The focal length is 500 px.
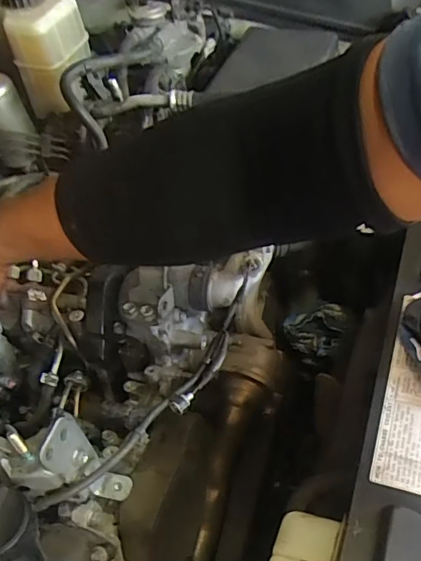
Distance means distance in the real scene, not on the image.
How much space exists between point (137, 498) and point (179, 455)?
6.7 centimetres

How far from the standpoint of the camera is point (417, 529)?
318mm

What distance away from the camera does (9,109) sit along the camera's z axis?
36.47 inches

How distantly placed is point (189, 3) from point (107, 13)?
0.21 m

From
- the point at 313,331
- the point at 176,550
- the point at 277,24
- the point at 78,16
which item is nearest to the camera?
the point at 176,550

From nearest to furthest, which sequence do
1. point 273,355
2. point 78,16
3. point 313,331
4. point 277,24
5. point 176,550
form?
point 176,550 < point 273,355 < point 313,331 < point 78,16 < point 277,24

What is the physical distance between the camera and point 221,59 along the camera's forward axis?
1016mm

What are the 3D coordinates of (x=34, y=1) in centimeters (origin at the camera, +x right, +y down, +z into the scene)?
(-25.8, -38.8, 88.5)

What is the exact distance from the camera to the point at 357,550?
1.034 feet

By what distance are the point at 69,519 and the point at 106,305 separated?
259 mm

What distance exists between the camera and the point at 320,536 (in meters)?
0.34

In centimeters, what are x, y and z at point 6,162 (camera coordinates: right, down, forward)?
(-35.5, -18.6, 97.2)

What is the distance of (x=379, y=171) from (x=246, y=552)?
1.658ft

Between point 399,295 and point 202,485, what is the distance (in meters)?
0.30

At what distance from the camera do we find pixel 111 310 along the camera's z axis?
61.2 centimetres

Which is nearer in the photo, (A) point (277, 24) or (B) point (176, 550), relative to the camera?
(B) point (176, 550)

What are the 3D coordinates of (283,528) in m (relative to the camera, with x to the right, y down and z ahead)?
(0.057, 0.192, 0.349)

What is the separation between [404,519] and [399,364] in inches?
5.86

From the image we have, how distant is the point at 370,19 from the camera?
0.99 meters

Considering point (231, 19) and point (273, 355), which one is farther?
point (231, 19)

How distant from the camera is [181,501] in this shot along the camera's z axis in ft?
1.62

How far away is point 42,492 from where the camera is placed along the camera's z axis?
0.40 m

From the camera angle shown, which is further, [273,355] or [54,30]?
[54,30]
